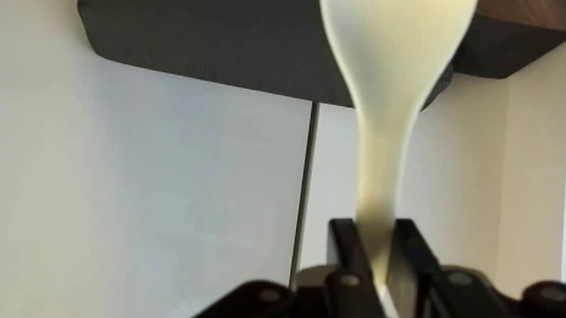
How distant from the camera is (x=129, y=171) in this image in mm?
1557

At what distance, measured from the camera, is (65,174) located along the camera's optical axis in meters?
1.537

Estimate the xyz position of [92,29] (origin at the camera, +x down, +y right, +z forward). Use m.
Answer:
(-0.327, -0.482, 1.427)

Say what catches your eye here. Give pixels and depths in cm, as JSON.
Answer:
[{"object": "white spoon", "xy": [390, 72], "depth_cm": 15.6}]

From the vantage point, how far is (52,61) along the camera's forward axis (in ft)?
5.249

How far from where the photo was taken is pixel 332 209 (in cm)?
157.4

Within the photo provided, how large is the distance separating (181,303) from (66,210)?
0.406 metres

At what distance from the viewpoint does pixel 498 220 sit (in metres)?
1.621

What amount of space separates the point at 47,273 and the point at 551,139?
1372 mm

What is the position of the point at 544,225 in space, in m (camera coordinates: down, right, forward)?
(0.169, 0.660, 1.425)

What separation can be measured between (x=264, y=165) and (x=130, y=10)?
1.788 ft

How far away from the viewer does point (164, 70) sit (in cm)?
158.8

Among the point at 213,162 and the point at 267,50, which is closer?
the point at 267,50

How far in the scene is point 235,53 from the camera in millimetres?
1428

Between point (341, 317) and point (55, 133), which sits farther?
point (55, 133)

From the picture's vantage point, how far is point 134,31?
55.46 inches

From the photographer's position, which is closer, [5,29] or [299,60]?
[299,60]

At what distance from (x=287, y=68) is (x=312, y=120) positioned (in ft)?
0.750
